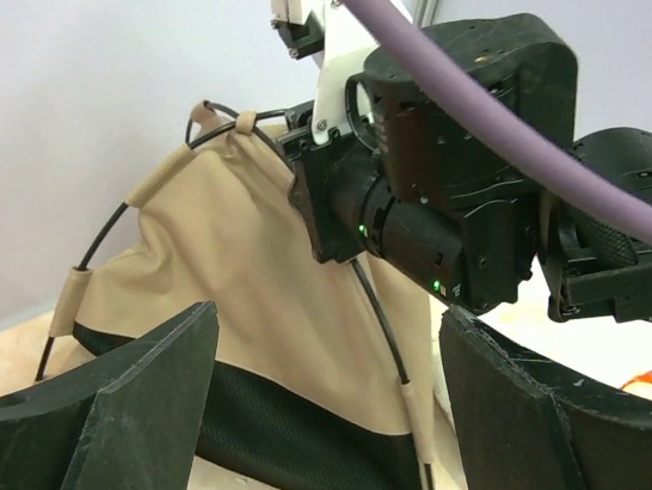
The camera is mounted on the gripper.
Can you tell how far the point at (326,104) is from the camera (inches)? 9.7 in
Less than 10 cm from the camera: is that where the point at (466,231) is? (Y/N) N
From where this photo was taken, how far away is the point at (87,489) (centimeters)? 7.1 cm
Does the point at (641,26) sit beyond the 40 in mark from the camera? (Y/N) N
